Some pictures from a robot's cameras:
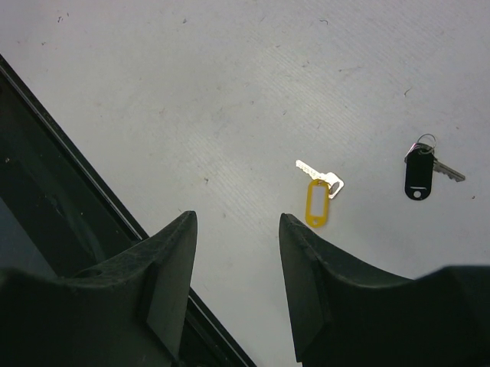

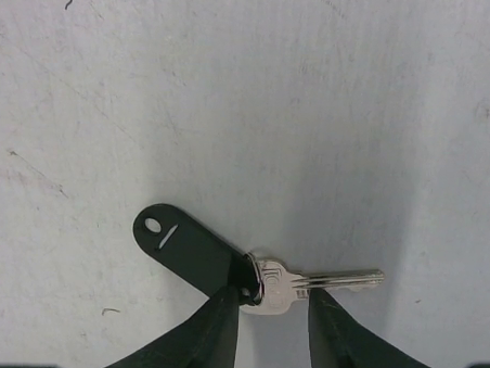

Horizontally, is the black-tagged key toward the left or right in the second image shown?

Left

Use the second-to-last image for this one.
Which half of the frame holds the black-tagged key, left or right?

Right

